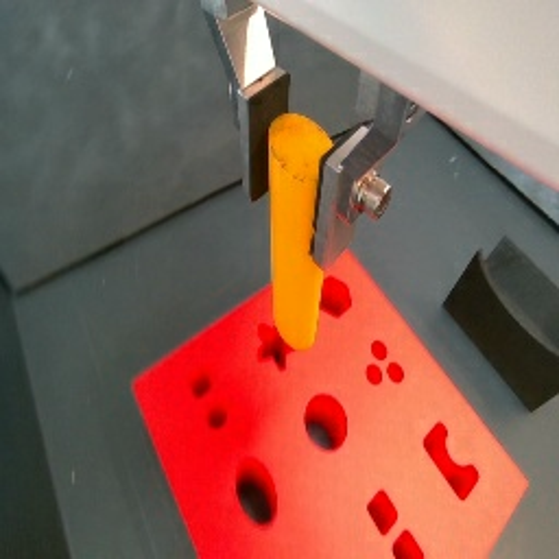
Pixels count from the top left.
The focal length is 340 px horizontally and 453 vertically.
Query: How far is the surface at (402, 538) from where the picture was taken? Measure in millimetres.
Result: 251 millimetres
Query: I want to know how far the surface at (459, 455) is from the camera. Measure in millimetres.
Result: 273 millimetres
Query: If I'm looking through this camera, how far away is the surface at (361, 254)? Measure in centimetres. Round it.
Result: 43 centimetres
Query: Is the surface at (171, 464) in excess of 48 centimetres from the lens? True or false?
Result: false
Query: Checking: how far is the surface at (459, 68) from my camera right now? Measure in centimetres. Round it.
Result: 6 centimetres
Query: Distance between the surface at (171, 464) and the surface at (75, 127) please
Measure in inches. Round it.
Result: 11 inches
